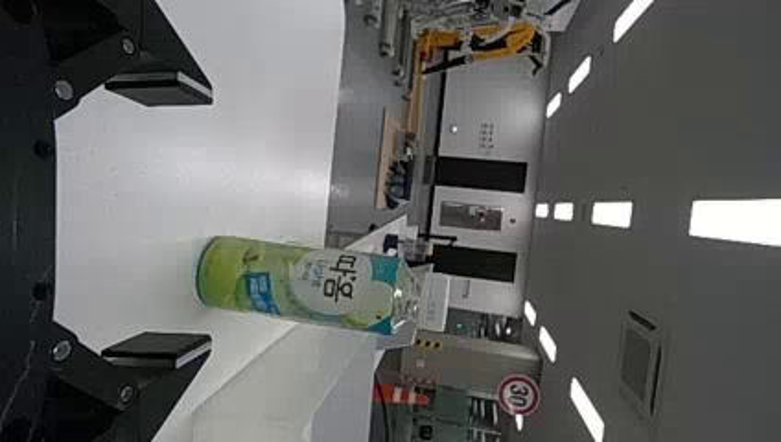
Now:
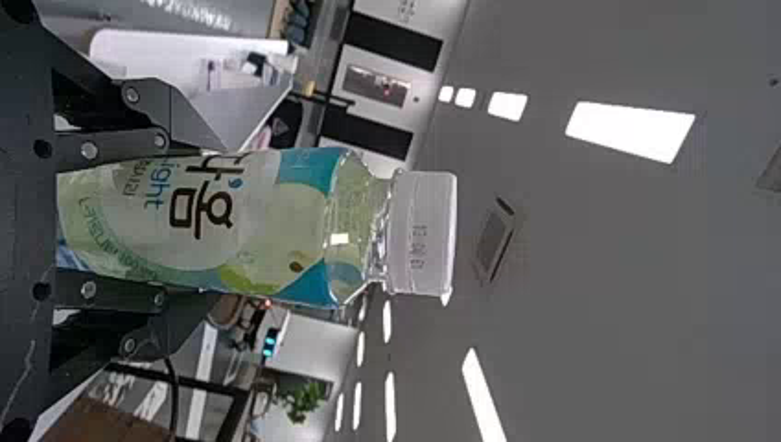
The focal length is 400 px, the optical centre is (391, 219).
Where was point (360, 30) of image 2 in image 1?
[447, 171]
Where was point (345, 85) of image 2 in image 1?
[441, 221]
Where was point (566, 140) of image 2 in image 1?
[692, 242]
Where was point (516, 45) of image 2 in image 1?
[604, 155]
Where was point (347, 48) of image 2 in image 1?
[438, 189]
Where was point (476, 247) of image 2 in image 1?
[620, 371]
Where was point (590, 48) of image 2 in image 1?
[687, 147]
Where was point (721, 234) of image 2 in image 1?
out of view
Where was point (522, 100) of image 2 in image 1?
[627, 206]
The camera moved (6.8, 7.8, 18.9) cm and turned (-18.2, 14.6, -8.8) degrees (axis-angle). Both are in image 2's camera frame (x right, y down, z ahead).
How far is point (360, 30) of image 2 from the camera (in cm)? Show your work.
Same point in image 1: (447, 171)
Lens distortion: small
Without the rotation = (447, 171) rotated by (18.2, -14.6, 8.8) degrees = (362, 35)
Parallax in y = 35 - 30 = 5 px, too small to triangulate
Depth by eye ≈ 1027.8 cm
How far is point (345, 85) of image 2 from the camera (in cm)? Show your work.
Same point in image 1: (441, 221)
Lens distortion: small
Without the rotation = (441, 221) rotated by (18.2, -14.6, 8.8) degrees = (347, 90)
Parallax in y = 90 - 85 = 5 px, too small to triangulate
Depth by eye ≈ 1067.3 cm
